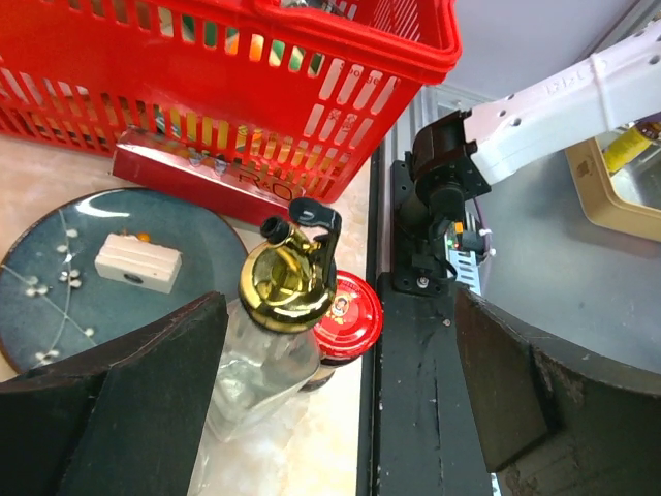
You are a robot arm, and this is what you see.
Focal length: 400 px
1. Can the camera see the blue plate right now? Yes or no?
yes
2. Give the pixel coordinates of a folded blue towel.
I don't see a folded blue towel.
3. distance from camera to the gold-capped bottle?
5.3 inches
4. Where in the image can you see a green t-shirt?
I can't find the green t-shirt in this picture.
